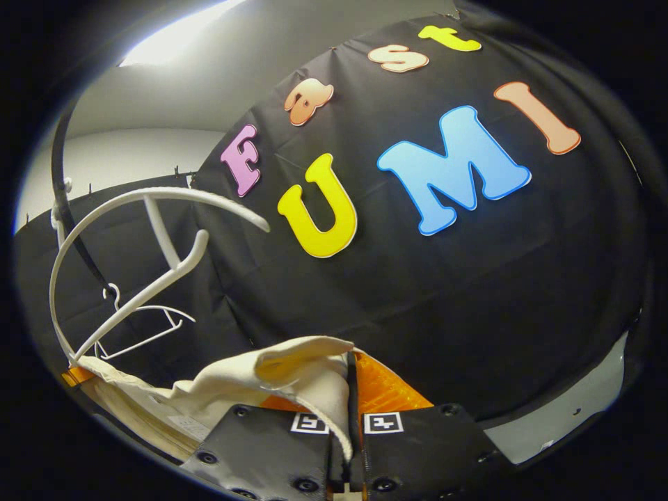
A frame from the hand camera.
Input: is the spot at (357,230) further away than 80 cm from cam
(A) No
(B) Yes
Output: (A)
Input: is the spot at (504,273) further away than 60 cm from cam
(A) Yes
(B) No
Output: (B)
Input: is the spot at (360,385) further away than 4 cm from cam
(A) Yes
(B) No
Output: (A)
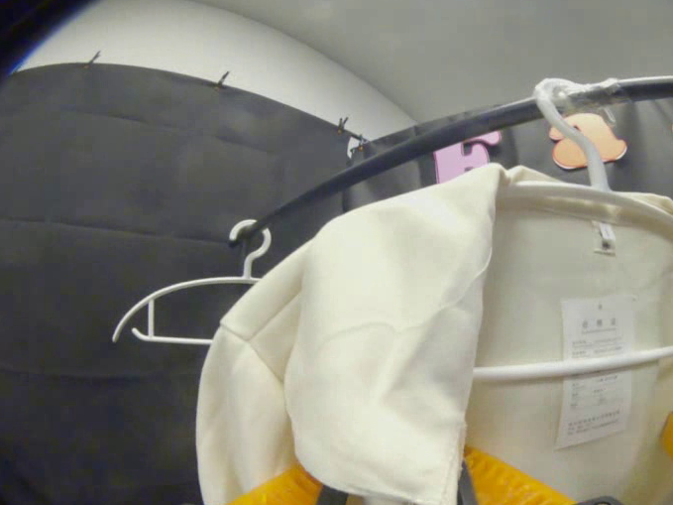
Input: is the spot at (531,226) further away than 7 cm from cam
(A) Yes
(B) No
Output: (A)
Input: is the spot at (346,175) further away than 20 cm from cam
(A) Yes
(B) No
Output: (A)
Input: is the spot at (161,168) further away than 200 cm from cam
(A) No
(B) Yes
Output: (A)
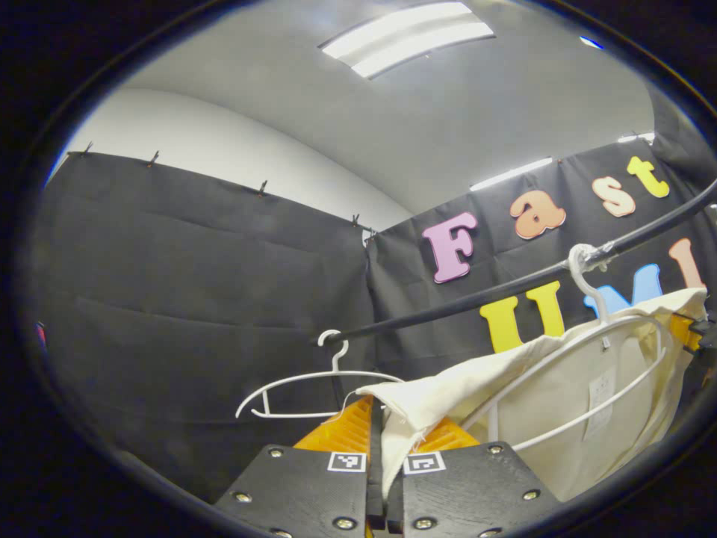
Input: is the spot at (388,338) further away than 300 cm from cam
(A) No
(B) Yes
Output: (A)
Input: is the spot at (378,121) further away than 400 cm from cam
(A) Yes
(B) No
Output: (B)
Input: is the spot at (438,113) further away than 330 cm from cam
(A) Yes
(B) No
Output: (B)
